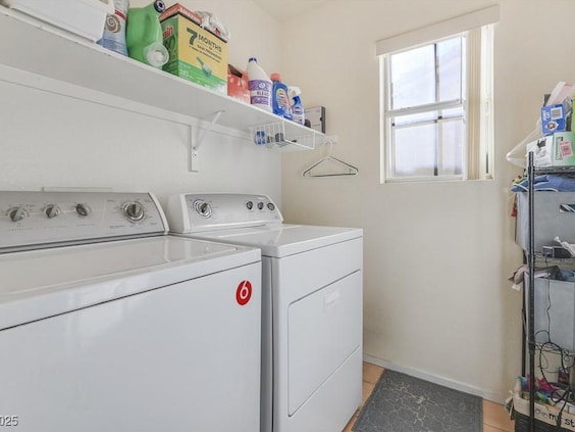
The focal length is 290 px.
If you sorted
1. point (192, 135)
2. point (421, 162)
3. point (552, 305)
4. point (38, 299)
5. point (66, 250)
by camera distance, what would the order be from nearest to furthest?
1. point (38, 299)
2. point (66, 250)
3. point (552, 305)
4. point (192, 135)
5. point (421, 162)

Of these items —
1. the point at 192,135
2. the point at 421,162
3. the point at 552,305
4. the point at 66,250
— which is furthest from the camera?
the point at 421,162

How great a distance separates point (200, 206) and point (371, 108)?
1.35m

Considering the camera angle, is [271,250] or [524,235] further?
[524,235]

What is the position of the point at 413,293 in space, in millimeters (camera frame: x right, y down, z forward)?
(820, 505, 1915)

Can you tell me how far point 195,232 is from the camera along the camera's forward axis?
4.39ft

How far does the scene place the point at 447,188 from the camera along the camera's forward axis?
1776mm

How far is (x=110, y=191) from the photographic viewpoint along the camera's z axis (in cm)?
119

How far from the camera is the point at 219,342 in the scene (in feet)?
2.72

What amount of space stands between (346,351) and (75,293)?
4.13ft

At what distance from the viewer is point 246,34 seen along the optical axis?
2063 millimetres

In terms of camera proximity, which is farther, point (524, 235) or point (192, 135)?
point (192, 135)

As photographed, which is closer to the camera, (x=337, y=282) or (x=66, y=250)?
(x=66, y=250)

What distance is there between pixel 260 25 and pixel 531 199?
82.1 inches

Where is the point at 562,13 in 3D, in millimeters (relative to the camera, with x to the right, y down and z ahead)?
(1382, -1016, 1480)

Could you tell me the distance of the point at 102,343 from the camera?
59 cm

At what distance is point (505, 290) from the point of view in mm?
1638

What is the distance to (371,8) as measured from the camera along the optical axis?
200 centimetres

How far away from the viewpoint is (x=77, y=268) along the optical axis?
697mm

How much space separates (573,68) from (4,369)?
7.63 feet

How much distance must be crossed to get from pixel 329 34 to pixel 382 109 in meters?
0.73

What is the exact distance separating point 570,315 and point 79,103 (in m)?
2.16

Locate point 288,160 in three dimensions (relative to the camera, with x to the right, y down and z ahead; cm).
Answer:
(0, -45, 239)
